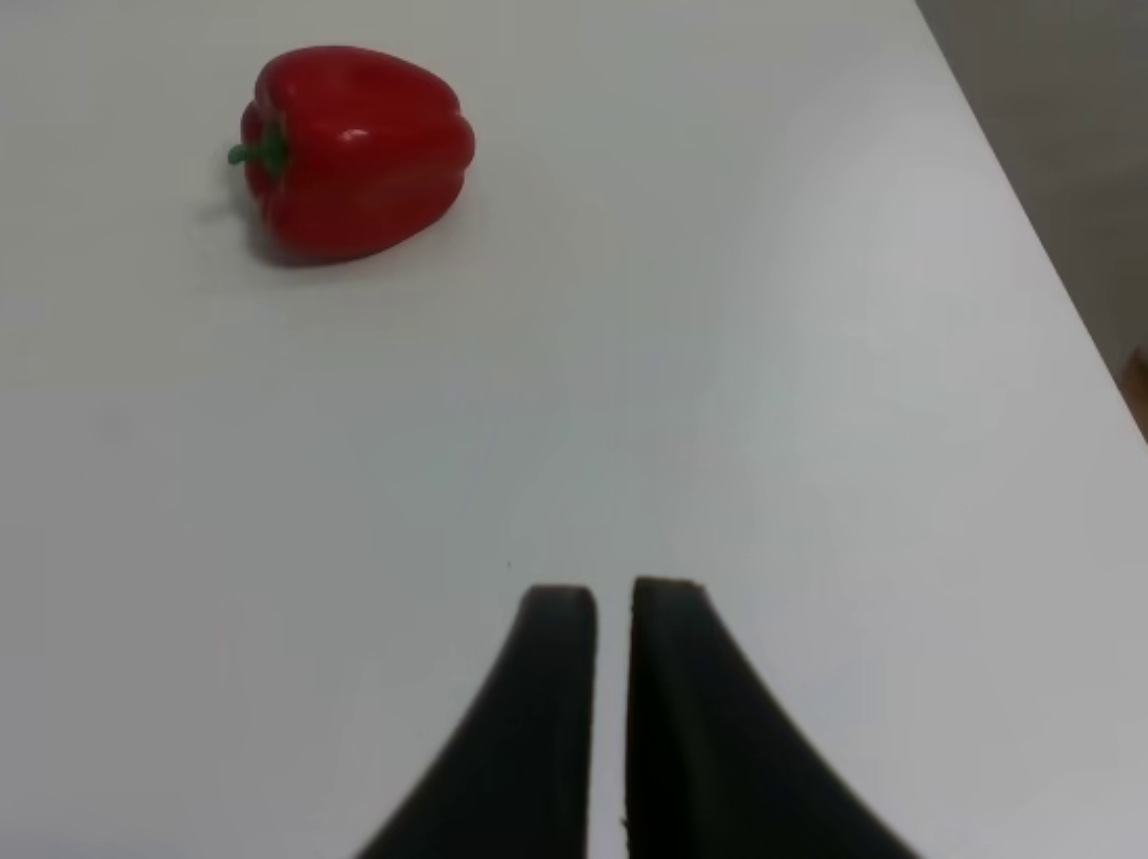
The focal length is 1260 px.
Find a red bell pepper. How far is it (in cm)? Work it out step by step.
Pixel: (356, 149)
Opposite edges: (253, 196), (449, 88)
Apparent span = sqrt((449 - 253)^2 + (196 - 88)^2) = 224 px
Physical span: about 9.0 cm
Distance from the camera = focal length * physical span / apparent span = 1260 * 9.0 / 224 = 50.6 cm
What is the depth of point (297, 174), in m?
0.485
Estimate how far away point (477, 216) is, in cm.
54.6
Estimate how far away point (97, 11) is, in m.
0.629
